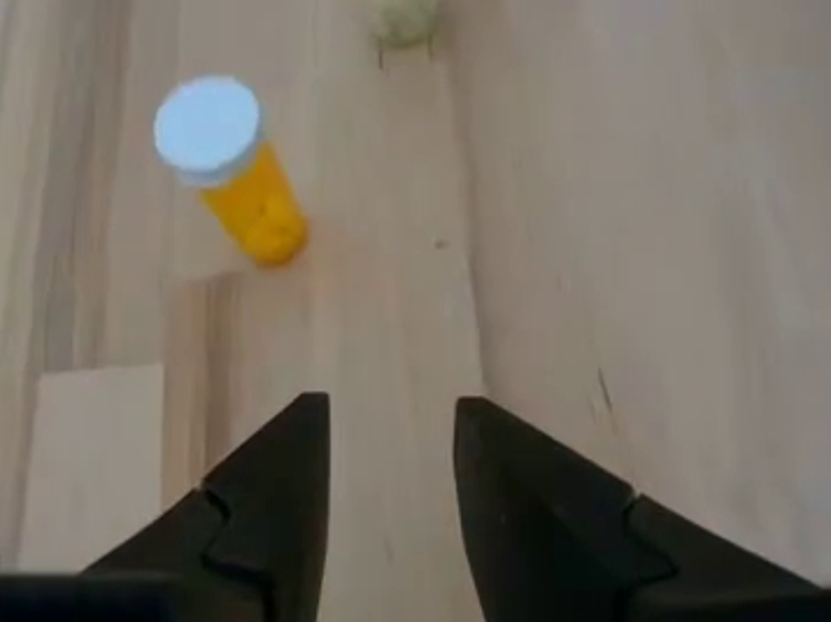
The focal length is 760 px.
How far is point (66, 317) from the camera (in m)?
0.243
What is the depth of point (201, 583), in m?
0.056
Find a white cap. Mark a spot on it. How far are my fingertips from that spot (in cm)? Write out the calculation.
Where the fingertips would meet: at (405, 440), depth ~ 11.0 cm
White cap: at (208, 117), depth ~ 18.3 cm
Forward = object depth - fingertip depth = 18.3 - 11.0 = 7.3 cm
Right of the fingertips ~ -4.1 cm
Down from the fingertips ~ -6.5 cm
Total distance = sqrt(forward**2 + right**2 + down**2) = sqrt(7.3**2 + (-4.1)**2 + (-6.5)**2) = 10.6 cm
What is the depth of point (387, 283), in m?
0.227
